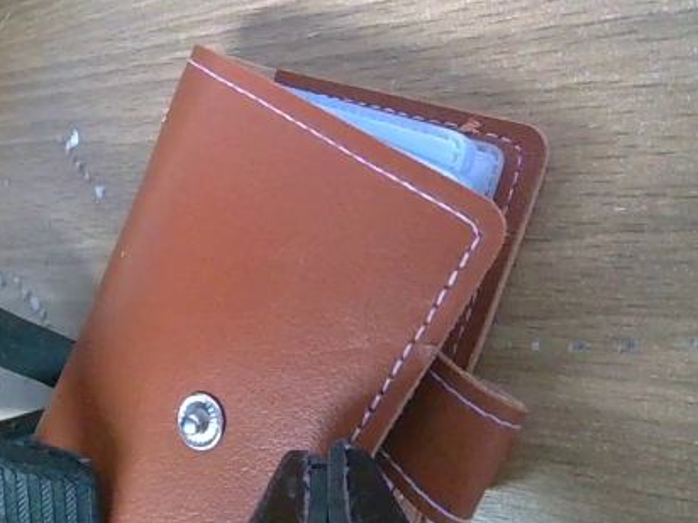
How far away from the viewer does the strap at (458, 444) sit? approximately 3.8 inches
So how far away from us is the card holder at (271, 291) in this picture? approximately 4.1 inches
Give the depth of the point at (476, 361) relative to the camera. approximately 4.4 inches
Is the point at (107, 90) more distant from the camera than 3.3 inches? yes
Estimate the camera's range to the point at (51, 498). approximately 4.1 inches
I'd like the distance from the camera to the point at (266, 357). approximately 4.0 inches
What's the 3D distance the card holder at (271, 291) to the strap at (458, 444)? approximately 1.4 inches
